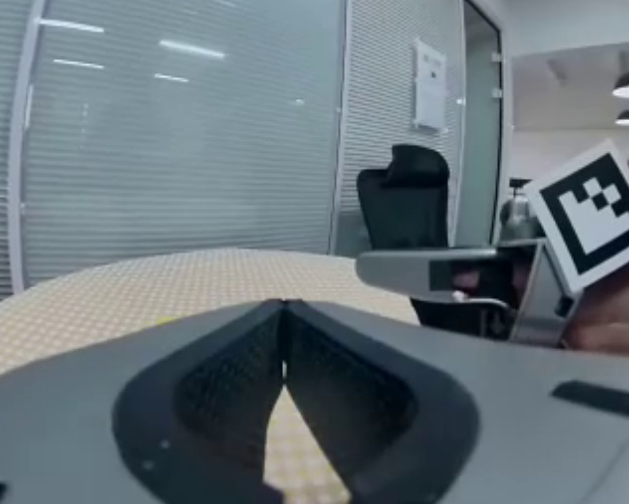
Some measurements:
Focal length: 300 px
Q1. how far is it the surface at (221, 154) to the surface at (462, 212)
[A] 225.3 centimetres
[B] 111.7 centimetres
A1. A

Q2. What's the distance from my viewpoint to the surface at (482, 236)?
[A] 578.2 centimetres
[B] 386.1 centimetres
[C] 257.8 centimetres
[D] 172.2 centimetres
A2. C

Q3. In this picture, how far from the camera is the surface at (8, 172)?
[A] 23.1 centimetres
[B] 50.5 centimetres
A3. B

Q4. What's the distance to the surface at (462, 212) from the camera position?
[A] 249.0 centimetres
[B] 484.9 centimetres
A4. A

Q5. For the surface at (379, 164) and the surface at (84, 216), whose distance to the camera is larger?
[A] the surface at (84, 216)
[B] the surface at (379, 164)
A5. B

